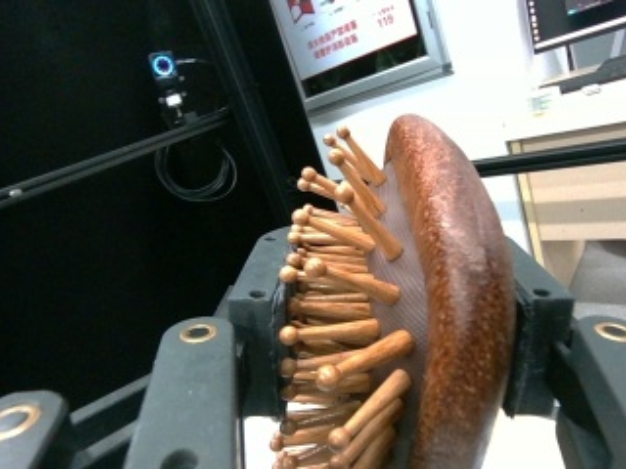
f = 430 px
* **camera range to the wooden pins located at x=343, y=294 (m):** 0.093
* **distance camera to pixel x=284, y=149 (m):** 1.479
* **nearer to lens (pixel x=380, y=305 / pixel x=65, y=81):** pixel x=380, y=305
